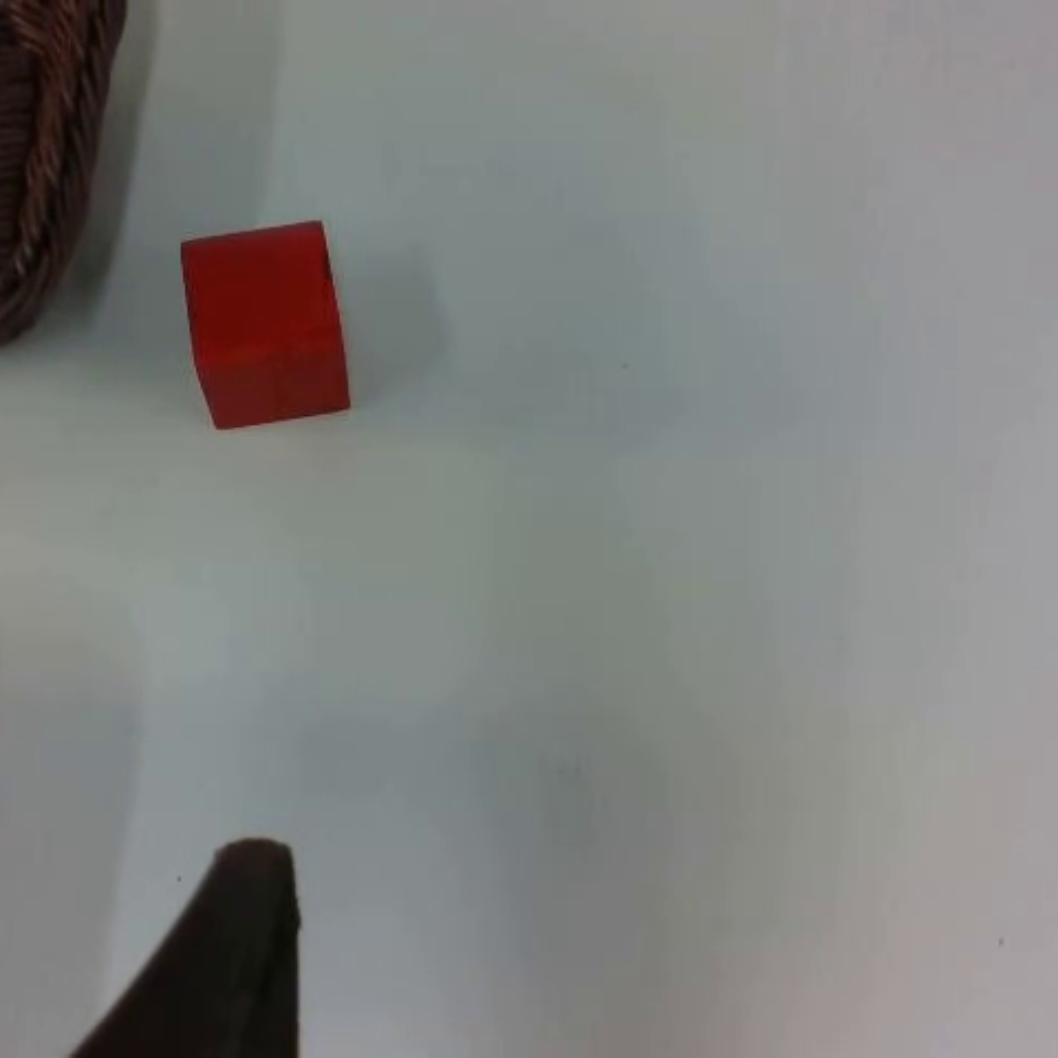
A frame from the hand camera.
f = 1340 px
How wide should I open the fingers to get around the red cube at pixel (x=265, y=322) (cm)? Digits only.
5.0
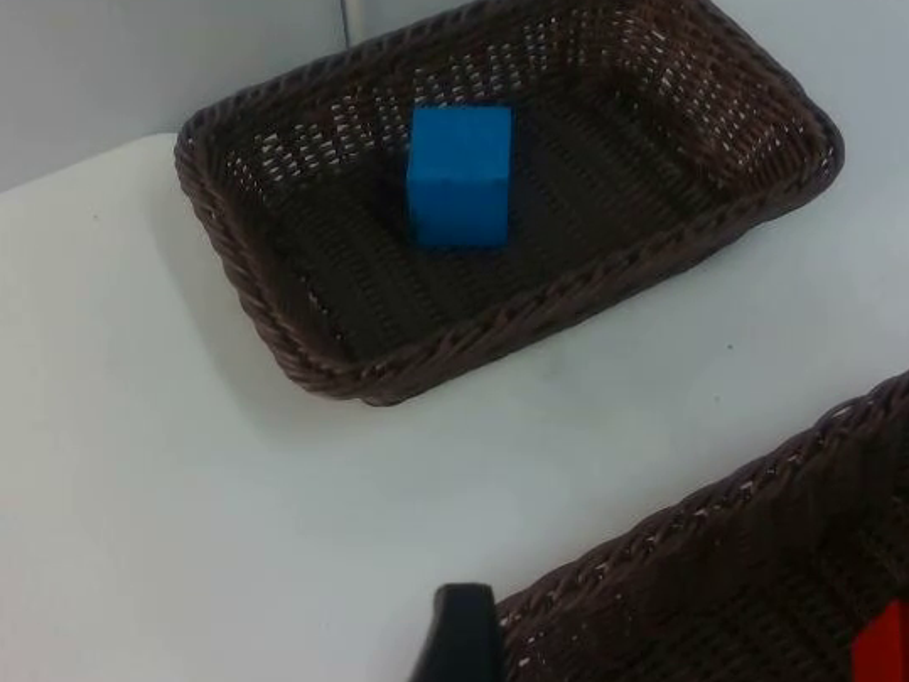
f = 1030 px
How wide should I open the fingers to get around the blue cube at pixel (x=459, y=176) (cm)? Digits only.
4.9
